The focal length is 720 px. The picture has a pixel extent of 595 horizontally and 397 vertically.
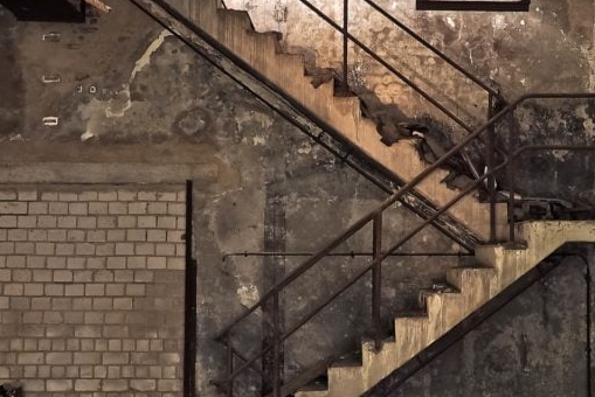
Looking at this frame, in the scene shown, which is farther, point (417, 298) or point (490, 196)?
point (417, 298)

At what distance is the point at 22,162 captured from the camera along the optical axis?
803 centimetres

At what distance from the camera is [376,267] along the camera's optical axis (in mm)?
5795

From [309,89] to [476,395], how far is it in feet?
12.5

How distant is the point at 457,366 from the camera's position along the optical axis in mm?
7804

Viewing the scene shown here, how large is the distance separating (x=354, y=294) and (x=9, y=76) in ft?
14.6

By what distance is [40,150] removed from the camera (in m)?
8.10

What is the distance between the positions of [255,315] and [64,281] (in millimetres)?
2054

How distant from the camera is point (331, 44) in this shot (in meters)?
8.13

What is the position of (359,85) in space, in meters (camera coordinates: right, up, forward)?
(0.71, 1.26, 8.06)

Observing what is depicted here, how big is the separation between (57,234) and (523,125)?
5233 millimetres

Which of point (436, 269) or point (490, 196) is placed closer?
point (490, 196)

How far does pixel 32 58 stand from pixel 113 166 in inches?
59.3

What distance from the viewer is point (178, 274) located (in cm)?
791

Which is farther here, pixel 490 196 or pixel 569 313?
pixel 569 313

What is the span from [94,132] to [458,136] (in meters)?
4.01

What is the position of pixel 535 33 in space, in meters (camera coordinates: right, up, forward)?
(2.69, 1.87, 7.93)

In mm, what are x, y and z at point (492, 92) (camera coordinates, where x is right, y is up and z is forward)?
(2000, 1082, 7220)

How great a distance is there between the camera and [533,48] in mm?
7936

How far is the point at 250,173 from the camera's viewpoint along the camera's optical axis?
26.1ft

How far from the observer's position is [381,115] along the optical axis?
25.5 feet
